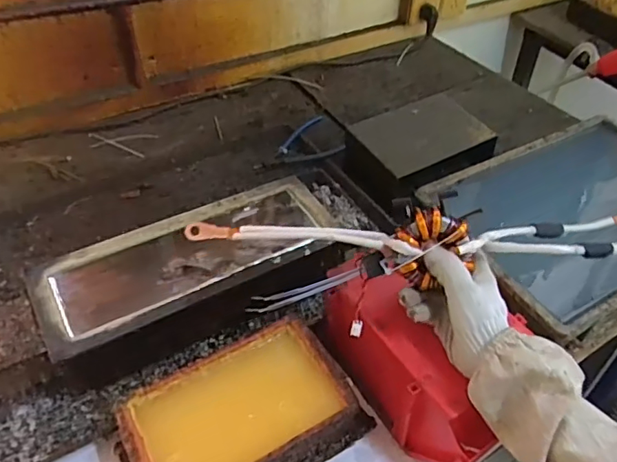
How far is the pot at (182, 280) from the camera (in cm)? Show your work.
Endpoints: (42, 339), (335, 222)
Actual span ≈ 38.7 cm
Span in the image = sqrt((335 - 42)^2 + (339 - 222)^2) = 315 px
Focal length ≈ 540 px
Depth = focal length * actual span / span in the image = 540 * 38.7 / 315 = 66.3 cm
